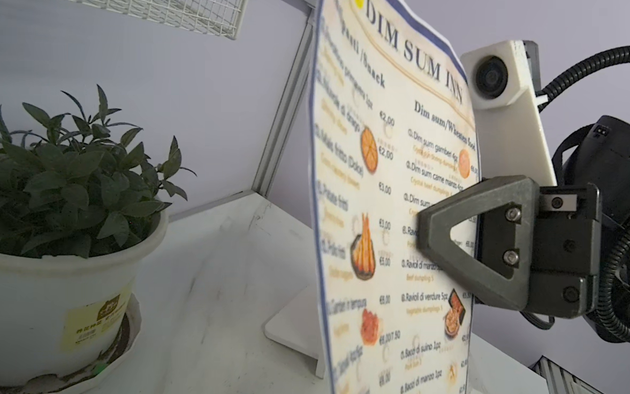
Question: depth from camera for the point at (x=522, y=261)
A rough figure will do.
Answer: 17 centimetres

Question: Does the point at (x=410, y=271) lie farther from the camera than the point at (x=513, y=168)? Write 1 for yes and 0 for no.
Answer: 0

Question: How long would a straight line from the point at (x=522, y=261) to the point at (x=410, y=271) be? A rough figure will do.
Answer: 7 centimetres

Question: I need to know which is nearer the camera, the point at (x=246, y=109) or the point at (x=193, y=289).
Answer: The point at (x=193, y=289)

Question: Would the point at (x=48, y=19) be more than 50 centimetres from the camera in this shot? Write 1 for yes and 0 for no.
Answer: 0

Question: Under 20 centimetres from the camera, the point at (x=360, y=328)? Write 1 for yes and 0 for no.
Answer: 1

